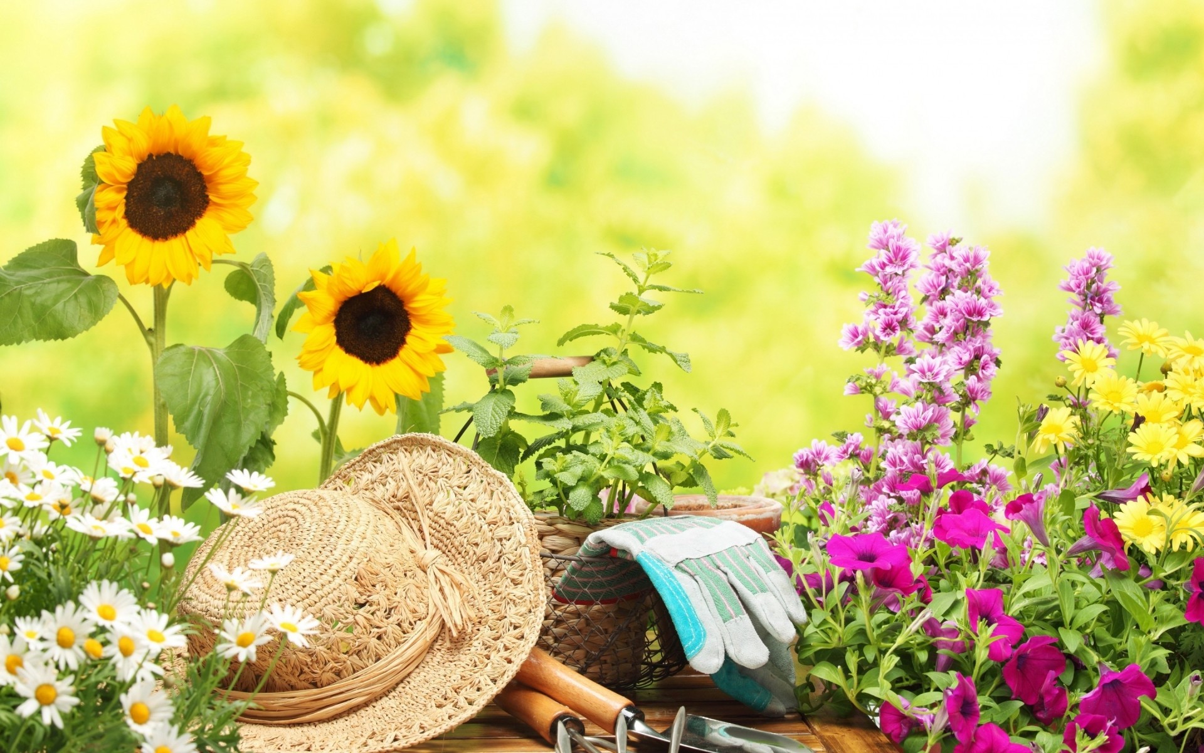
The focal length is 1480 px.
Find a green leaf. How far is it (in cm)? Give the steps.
Pixel: (218, 401)
Endpoints: (197, 497), (222, 348)
Apparent span = sqrt((222 - 197)^2 + (497 - 348)^2) = 151 px
Actual span ≈ 15.1 cm
Distance from the camera = focal length * actual span / apparent span = 1480 * 15.1 / 151 = 148.0 cm
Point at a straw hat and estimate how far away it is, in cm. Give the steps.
Pixel: (383, 600)
Endpoints: (242, 720), (517, 496)
Apparent span = sqrt((517 - 242)^2 + (720 - 496)^2) = 355 px
Actual span ≈ 31.6 cm
Distance from the camera = focal length * actual span / apparent span = 1480 * 31.6 / 355 = 131.7 cm
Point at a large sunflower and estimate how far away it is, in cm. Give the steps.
Pixel: (168, 196)
Endpoints: (147, 281), (183, 115)
Apparent span = sqrt((183 - 147)^2 + (281 - 115)^2) = 170 px
Actual span ≈ 16.7 cm
Distance from the camera = focal length * actual span / apparent span = 1480 * 16.7 / 170 = 145.4 cm
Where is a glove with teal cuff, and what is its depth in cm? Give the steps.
Pixel: (707, 598)
Endpoints: (611, 528), (794, 665)
Apparent span = sqrt((794 - 611)^2 + (665 - 528)^2) = 229 px
Actual span ≈ 20.6 cm
Distance from the camera = focal length * actual span / apparent span = 1480 * 20.6 / 229 = 133.1 cm
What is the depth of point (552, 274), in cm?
200.6
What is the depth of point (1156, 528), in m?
1.212
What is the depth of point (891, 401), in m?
1.540
